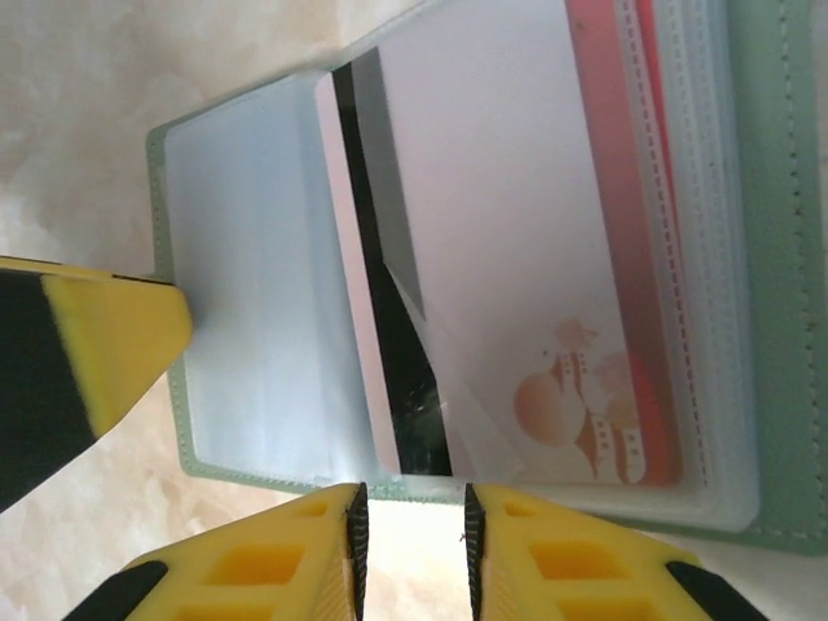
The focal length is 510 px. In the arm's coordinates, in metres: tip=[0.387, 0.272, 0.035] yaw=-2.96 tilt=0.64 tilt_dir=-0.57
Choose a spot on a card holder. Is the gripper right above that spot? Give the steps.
Card holder: pixel (453, 245)
Spot straight below the gripper: (442, 489)
Offset right in the picture ~ 0.002 m
Offset up in the picture ~ 0.049 m
Picture right, in the arm's axes = (cos(yaw), sin(yaw)) = (cos(-2.96), sin(-2.96)) = (-0.984, -0.181)
Picture up, in the arm's axes = (-sin(yaw), cos(yaw)) = (0.181, -0.984)
Move = offset right * picture right + offset up * picture up = 0.002 * (-0.984, -0.181) + 0.049 * (0.181, -0.984) = (0.007, -0.049) m
Target = tip + move = (0.387, 0.272) + (0.007, -0.049) = (0.394, 0.223) m
Distance to move = sqrt(0.007**2 + (-0.049)**2) = 0.049 m
Lined up (within 0.02 m)? 0.049 >= 0.02, so no
